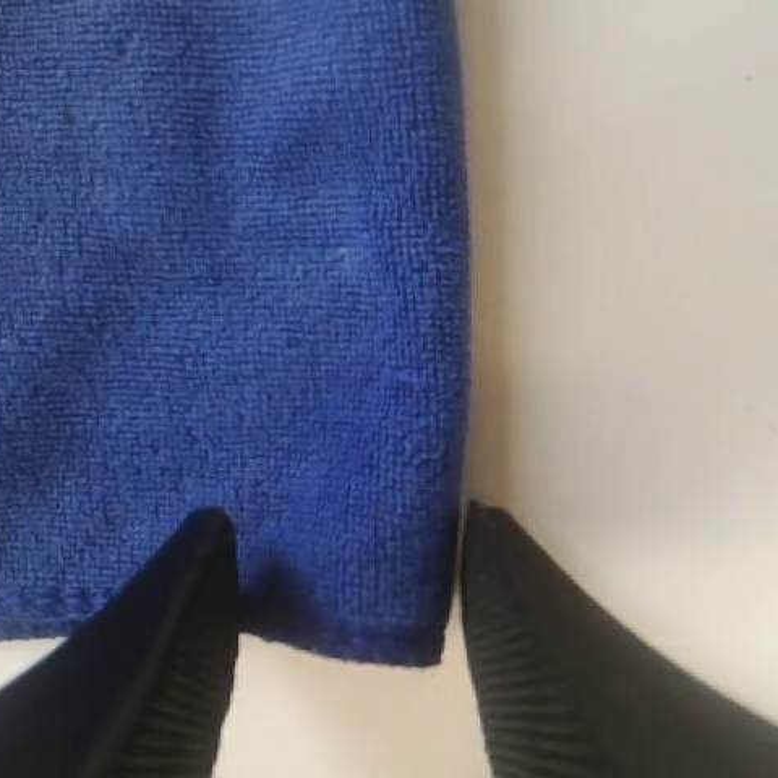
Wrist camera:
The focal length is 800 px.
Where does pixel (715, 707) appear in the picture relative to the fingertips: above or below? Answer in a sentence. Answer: In the picture, pixel (715, 707) is below the fingertips.
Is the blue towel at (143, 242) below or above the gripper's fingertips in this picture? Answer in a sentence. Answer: The blue towel at (143, 242) appears above the gripper's fingertips in the picture.
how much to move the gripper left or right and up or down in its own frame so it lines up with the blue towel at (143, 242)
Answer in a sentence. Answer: The in-plane displacement from the gripper axis to the blue towel at (143, 242) amounts to 3 centimetres to the left and 4 centimetres up.
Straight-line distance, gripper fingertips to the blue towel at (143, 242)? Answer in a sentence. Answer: The Euclidean distance from the gripper fingertips to the blue towel is 6 centimetres.
